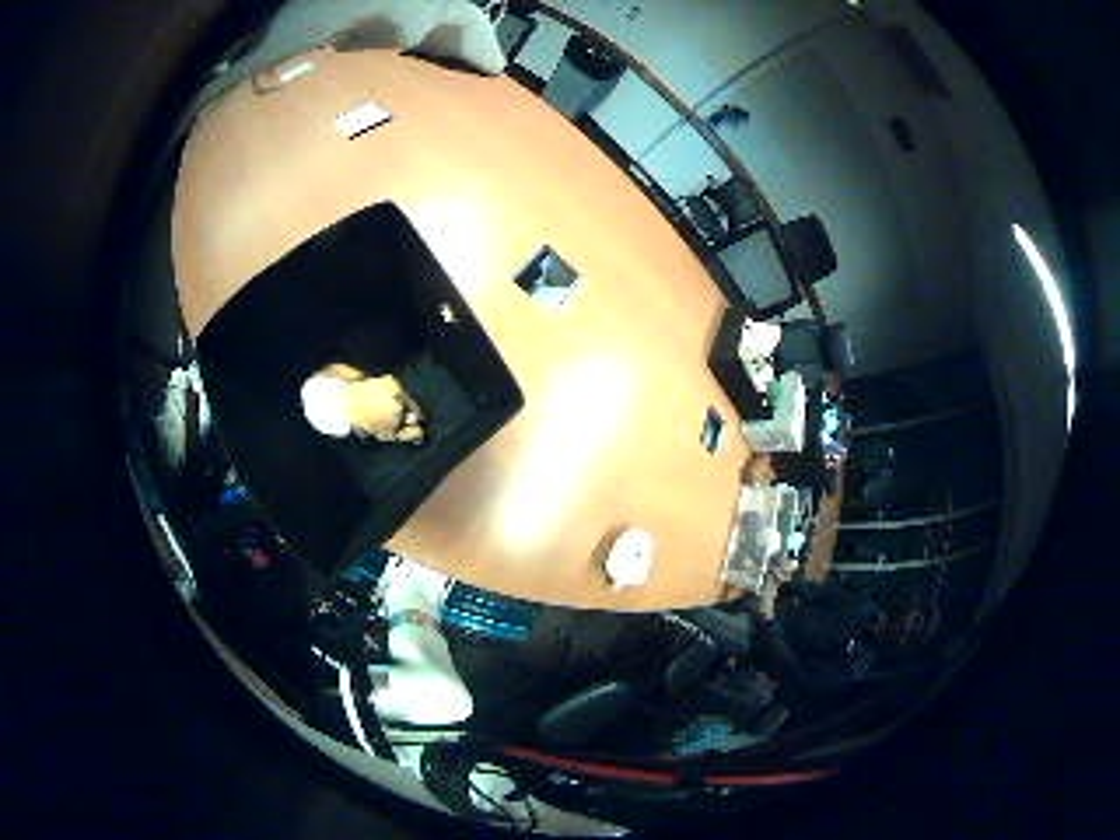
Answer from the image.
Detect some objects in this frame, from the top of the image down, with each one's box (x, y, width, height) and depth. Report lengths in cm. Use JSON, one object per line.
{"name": "black office chair", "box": [749, 214, 87, 104], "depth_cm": 82.8}
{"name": "white round object", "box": [606, 528, 48, 60], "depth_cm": 50.7}

